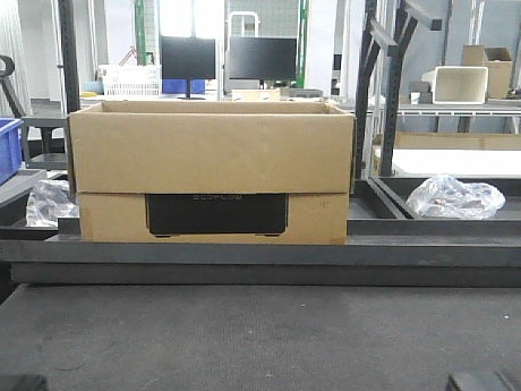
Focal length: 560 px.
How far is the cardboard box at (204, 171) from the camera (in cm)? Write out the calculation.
Physical span ~ 45.0 cm
Endpoints: (75, 170), (349, 173)
Apparent span = sqrt((349 - 75)**2 + (173 - 170)**2) = 274 px
Distance = focal length * physical span / apparent span = 560 * 45.0 / 274 = 92.0 cm
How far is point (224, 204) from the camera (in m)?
0.95
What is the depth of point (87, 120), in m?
0.88
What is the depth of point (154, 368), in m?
0.72
